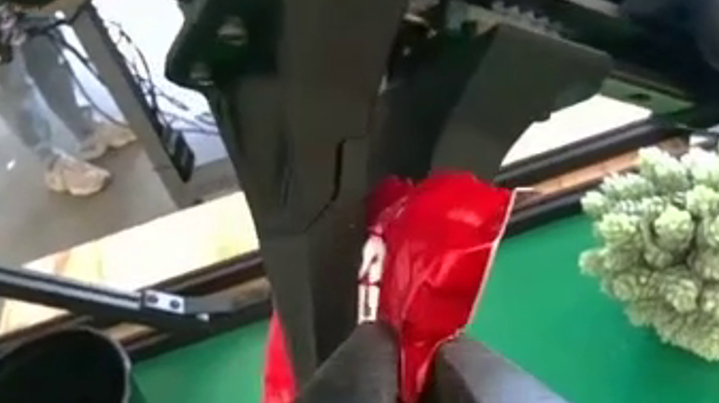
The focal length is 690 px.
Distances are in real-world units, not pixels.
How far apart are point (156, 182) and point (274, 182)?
2272mm

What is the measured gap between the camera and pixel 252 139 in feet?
0.456

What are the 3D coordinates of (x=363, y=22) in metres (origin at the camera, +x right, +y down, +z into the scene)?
(0.001, -0.029, 0.117)

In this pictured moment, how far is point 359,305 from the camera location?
0.124 metres

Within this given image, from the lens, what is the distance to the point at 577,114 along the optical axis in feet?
2.289

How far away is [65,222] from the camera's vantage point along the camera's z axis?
2292mm

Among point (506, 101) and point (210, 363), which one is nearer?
point (506, 101)

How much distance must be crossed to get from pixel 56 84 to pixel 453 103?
227.3 centimetres

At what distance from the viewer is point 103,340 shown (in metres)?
0.492

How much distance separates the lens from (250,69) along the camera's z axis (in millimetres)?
134

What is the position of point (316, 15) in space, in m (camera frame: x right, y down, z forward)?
(-0.007, -0.030, 0.114)

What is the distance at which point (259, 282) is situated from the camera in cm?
65.4

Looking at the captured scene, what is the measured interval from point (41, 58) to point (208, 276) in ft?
5.157

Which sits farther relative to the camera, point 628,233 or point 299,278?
point 628,233

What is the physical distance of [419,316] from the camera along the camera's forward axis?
3.87 inches

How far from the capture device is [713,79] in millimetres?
157

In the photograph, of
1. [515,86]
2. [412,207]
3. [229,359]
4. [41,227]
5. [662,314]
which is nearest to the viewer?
[412,207]

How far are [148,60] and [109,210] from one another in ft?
2.329

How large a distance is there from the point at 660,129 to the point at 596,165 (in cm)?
6.5

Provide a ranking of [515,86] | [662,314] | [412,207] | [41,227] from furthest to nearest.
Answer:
[41,227] > [662,314] > [515,86] > [412,207]

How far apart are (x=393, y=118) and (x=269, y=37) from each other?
0.036 m

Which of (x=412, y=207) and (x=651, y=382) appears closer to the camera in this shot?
(x=412, y=207)

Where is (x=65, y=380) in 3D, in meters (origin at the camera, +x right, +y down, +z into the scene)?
(-0.229, 0.140, 0.531)
